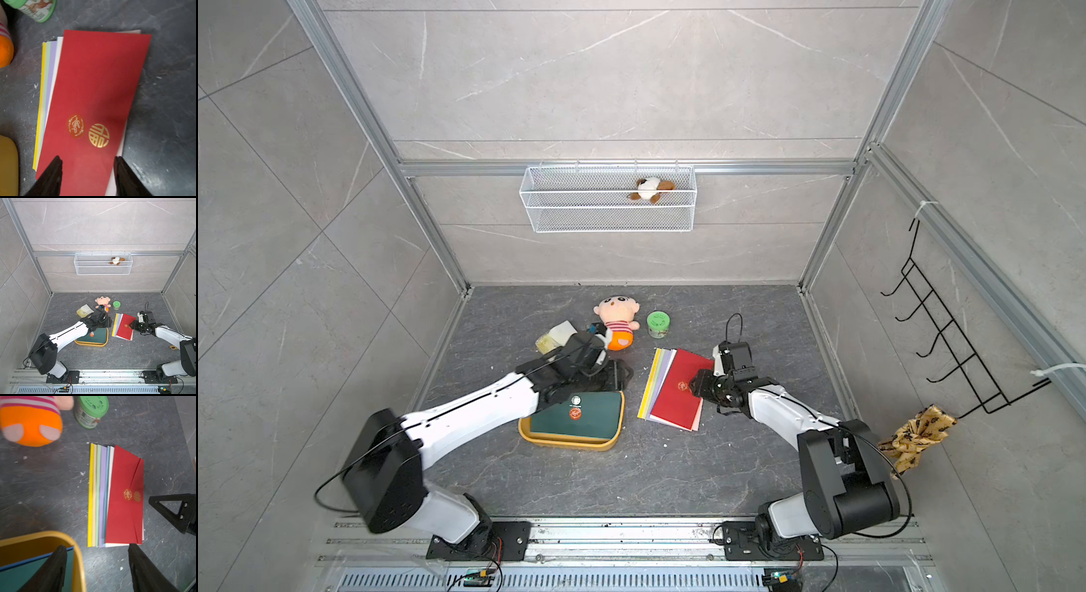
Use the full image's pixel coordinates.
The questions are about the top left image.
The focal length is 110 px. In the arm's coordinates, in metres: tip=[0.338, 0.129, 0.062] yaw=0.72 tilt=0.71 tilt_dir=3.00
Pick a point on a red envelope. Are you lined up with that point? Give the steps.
Red envelope: at (96, 84)
Where the gripper would land, going straight down: (106, 146)
Error right in the image ~ -0.011 m
Error up in the image ~ 0.067 m
Image right, in the arm's axes = (cos(yaw), sin(yaw)) = (cos(0.72), sin(0.72)) = (0.752, 0.659)
Image up, in the arm's axes = (-sin(yaw), cos(yaw)) = (-0.659, 0.752)
Move = error right * image right + error up * image up = -0.011 * (0.752, 0.659) + 0.067 * (-0.659, 0.752) = (-0.052, 0.043) m
Goal = tip + move = (0.338, 0.129) + (-0.052, 0.043) = (0.286, 0.172) m
Length of the move = sqrt((-0.052)**2 + 0.043**2) = 0.067 m
Lined up (within 0.02 m)? 0.067 >= 0.02, so no
